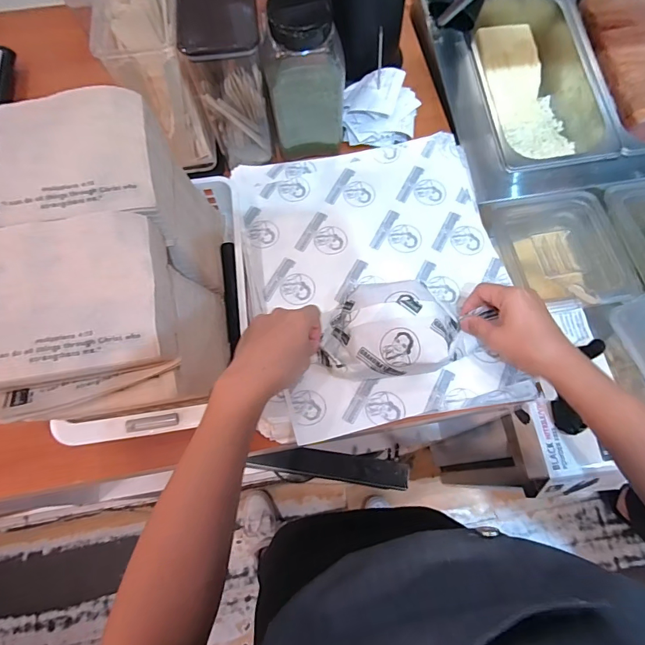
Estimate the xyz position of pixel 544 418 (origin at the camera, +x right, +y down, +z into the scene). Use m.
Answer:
(0.267, 0.116, 0.482)

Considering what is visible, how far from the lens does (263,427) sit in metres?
0.430

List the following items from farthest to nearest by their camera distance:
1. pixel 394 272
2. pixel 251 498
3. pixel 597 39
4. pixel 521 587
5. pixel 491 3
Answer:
1. pixel 251 498
2. pixel 491 3
3. pixel 597 39
4. pixel 394 272
5. pixel 521 587

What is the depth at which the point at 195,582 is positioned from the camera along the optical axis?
0.954 ft

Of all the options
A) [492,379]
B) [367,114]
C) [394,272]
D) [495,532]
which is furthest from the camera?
[367,114]

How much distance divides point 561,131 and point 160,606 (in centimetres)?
78.9

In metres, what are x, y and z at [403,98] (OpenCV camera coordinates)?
(0.112, -0.311, 0.565)

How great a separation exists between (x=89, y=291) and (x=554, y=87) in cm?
76.2

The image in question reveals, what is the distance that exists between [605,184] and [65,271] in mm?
675

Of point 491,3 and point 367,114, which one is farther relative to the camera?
point 491,3

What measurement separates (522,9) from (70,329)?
804mm

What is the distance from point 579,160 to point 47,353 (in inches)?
26.57

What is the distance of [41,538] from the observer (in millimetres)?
1182

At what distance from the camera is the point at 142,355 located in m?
0.305

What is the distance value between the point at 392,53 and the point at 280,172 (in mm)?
271

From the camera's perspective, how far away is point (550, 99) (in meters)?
0.663

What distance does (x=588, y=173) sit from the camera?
1.875 ft

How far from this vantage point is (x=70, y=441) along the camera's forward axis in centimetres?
39.4

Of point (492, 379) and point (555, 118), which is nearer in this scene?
point (492, 379)

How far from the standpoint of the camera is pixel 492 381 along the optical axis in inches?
17.25

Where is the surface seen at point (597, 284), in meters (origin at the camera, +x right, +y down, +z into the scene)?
(0.378, -0.052, 0.550)

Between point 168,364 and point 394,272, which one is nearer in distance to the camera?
point 168,364

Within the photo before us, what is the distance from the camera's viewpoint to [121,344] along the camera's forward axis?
0.302 meters
